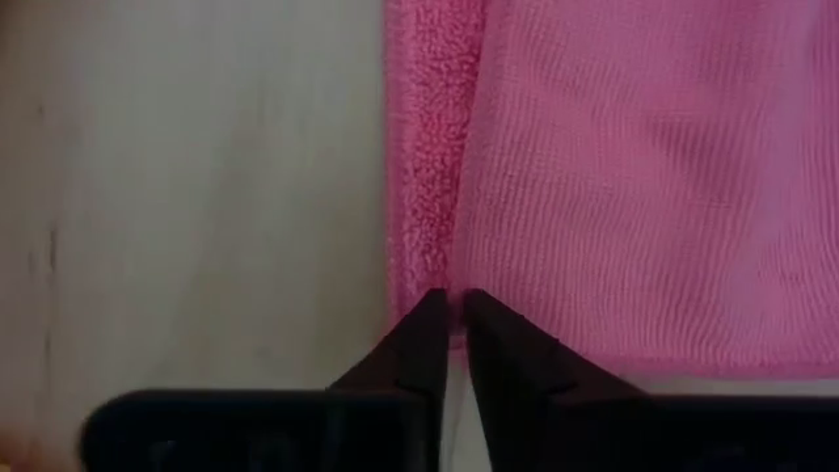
In the wrist camera view, aligning the jaws with the pink towel at pixel (631, 203) takes a move of 44 millimetres to the right and 27 millimetres up.
Ignoring sideways offset, the pink towel at pixel (631, 203) is ahead of the fingertips along the gripper's axis by 10 millimetres.
